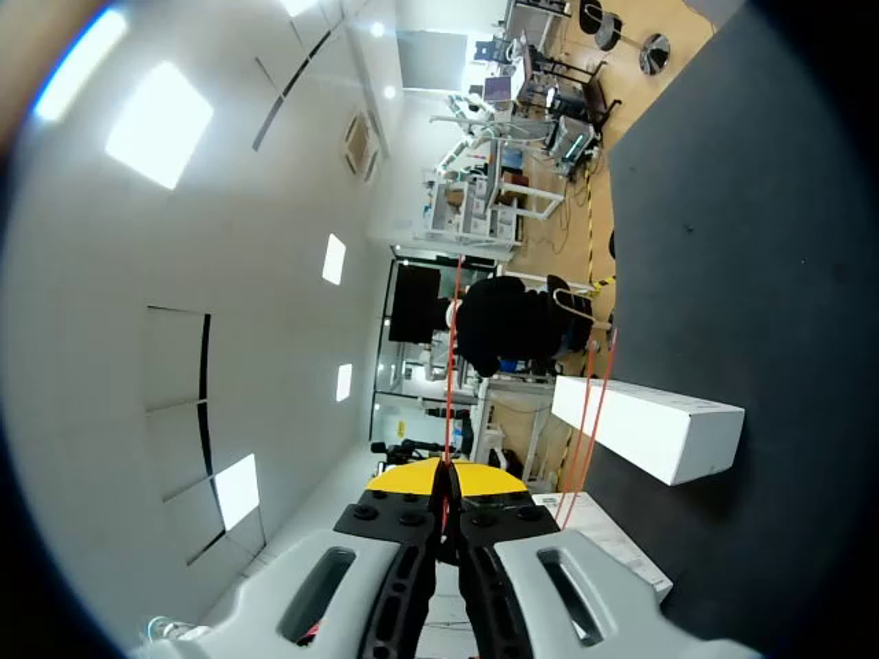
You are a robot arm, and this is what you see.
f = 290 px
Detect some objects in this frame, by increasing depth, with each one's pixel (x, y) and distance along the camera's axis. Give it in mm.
- white cardboard box: [587, 518]; 344 mm
- white desk: [537, 397]; 1933 mm
- computer monitor: [416, 290]; 2195 mm
- white desk: [554, 199]; 2614 mm

